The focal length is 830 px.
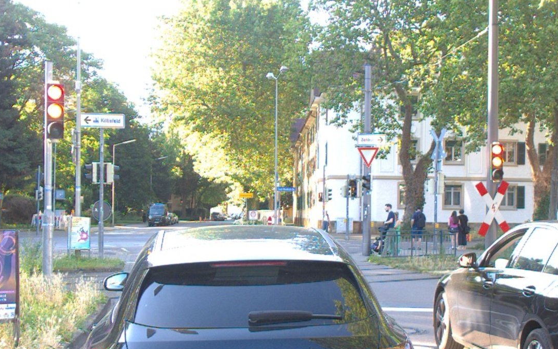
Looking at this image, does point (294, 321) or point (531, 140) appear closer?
point (294, 321)

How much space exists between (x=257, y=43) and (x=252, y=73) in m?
2.27

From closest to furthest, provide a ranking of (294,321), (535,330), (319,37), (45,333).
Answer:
(294,321) < (535,330) < (45,333) < (319,37)

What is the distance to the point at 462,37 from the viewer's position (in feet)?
123

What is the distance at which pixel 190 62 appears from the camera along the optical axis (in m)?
63.0

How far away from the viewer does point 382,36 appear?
1771 inches

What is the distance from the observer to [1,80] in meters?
61.5

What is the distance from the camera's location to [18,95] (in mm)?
60001

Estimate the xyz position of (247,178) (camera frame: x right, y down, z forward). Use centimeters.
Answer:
(-234, 33, 6247)

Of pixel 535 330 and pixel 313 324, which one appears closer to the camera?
pixel 313 324

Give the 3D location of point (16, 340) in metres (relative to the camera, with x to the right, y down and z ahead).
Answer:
(-2.60, 1.56, 8.07)

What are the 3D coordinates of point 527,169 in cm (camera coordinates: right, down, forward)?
(1765, -32, 6019)

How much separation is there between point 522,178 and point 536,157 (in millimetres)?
10820

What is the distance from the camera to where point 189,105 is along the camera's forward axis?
66.6 meters

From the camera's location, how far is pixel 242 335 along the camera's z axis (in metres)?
3.63

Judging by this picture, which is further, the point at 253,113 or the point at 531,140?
the point at 253,113

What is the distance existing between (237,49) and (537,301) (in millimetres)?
58572

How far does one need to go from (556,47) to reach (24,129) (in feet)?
130

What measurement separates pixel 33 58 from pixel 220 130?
19154 mm

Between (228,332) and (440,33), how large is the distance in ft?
114

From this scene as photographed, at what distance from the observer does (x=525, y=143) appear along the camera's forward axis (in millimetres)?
49380

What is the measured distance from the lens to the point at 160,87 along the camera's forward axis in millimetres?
64797

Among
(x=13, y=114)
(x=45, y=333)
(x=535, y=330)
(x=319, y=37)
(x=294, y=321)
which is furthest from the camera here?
(x=13, y=114)
